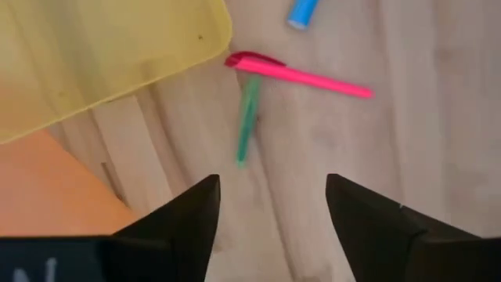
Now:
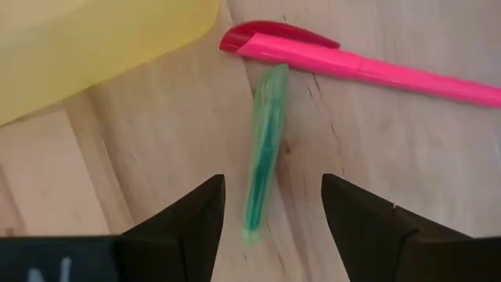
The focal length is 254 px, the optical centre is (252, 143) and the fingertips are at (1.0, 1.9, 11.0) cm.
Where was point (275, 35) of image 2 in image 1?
[253, 59]
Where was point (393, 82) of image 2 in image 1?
[315, 84]
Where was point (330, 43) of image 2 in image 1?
[281, 64]
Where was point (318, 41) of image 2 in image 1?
[275, 62]
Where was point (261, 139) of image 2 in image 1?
[245, 114]
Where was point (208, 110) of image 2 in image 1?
[216, 97]
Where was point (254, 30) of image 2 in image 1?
[242, 56]
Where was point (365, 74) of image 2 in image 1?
[300, 80]
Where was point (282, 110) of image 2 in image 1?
[256, 99]
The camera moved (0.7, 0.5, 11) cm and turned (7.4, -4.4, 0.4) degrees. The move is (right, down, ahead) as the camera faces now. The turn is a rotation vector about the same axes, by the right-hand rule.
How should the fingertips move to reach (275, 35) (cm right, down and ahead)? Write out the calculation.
In image 1: (253, 59)
Lens distortion: small
Corrected for the turn = (253, 59) rotated by (-7.4, 4.4, -0.4) degrees = (272, 94)
Parallax in y = 94 − 35 = 59 px
Pixels from centre = 94 − 143 = -49 px
Depth = (focal length × move down − pixels from centre × move ahead) ÷ parallax = (254 × 0.5 − (-49) × 11) ÷ 59 = (127 − (-539)) ÷ 59 = 666 ÷ 59 = 11.3 cm
Right of the camera = (x − centre x) × depth ÷ focal length = (275 − 252) × 11.3 ÷ 254 = 1.0 cm
Down from the camera = (y − centre y) × depth ÷ focal length = (35 − 143) × 11.3 ÷ 254 = -4.8 cm
Offset = (right, down, depth) − fingertips = (1.0, -4.8, 11.3) − (1.0, 1.9, 11.0) = (0.0, -6.7, 0.3) cm
Between the fingers? no
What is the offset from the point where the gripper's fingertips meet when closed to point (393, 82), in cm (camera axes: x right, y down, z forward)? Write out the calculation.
In image 1: (315, 84)
Lens distortion: small
Corrected for the turn = (315, 84) rotated by (-7.4, 4.4, -0.4) degrees = (334, 116)
Parallax in x = 334 − 393 = -59 px
Pixels from centre = 334 − 252 = 82 px
Depth = (focal length × move right − pixels from centre × move ahead) ÷ parallax = (254 × 0.7 − 82 × 11) ÷ (-59) = (177.8 − 902) ÷ (-59) = -724.2 ÷ (-59) = 12.3 cm
Right of the camera = (x − centre x) × depth ÷ focal length = (393 − 252) × 12.3 ÷ 254 = 6.8 cm
Down from the camera = (y − centre y) × depth ÷ focal length = (82 − 143) × 12.3 ÷ 254 = -3.0 cm
Offset = (right, down, depth) − fingertips = (6.8, -3.0, 12.3) − (1.0, 1.9, 11.0) = (5.8, -4.9, 1.3) cm
Between the fingers? no
